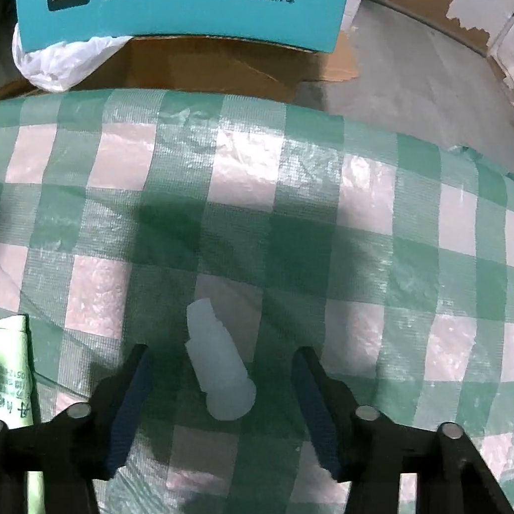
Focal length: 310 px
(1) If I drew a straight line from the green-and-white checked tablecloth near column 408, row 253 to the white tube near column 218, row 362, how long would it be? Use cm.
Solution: 10.5 cm
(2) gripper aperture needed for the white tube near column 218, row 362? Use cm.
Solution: 2.1 cm
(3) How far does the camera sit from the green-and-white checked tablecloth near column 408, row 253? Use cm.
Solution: 13.1 cm
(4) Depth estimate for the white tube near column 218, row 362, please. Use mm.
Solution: 130 mm
